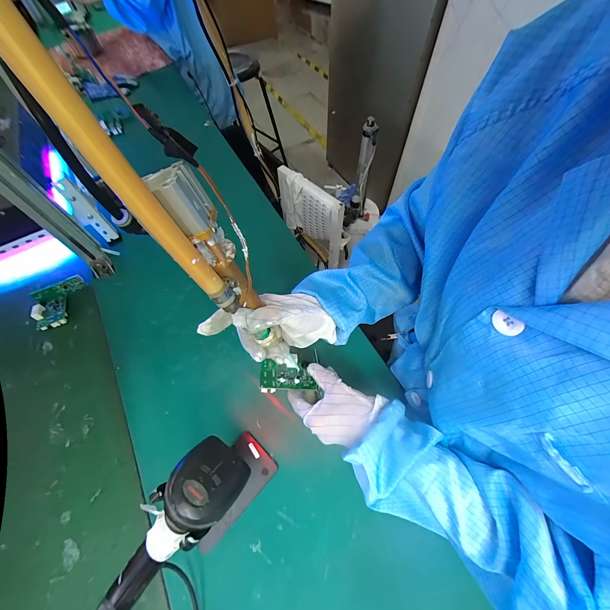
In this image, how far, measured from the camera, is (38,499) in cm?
43.8

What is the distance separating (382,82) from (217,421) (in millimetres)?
1350

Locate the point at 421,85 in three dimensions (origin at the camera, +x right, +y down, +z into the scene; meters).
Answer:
(0.400, -0.756, 0.944)

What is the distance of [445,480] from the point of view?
25.8cm

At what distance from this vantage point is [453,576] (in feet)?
1.216

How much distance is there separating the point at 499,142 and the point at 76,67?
1808mm

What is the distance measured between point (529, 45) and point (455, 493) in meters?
0.361

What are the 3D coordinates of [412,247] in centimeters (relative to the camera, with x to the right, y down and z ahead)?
(14.3, -7.6, 36.4)

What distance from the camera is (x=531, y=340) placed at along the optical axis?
0.609ft

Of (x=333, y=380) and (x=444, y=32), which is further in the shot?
(x=444, y=32)

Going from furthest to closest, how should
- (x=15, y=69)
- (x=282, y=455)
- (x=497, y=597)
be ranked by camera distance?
(x=282, y=455)
(x=497, y=597)
(x=15, y=69)

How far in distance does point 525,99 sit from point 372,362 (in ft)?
1.270

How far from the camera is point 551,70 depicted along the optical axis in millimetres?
176

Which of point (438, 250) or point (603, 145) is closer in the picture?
point (603, 145)

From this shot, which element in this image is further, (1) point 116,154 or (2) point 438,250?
(2) point 438,250

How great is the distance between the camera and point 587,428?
154 millimetres

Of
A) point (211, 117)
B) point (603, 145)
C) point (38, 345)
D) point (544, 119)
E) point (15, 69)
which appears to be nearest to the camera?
point (15, 69)

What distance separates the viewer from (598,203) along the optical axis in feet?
0.496

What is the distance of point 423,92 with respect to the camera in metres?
0.952

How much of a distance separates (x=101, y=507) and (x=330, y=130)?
156.5 centimetres

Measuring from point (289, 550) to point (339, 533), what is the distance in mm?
76

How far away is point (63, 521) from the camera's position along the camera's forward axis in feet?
1.386

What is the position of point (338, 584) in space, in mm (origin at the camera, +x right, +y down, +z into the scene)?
(46, 386, 378)
